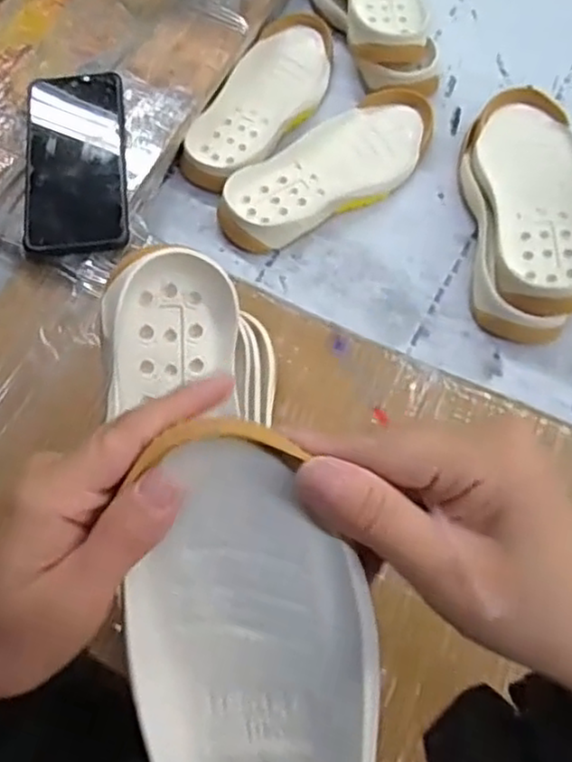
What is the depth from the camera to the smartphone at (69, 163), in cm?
55.6
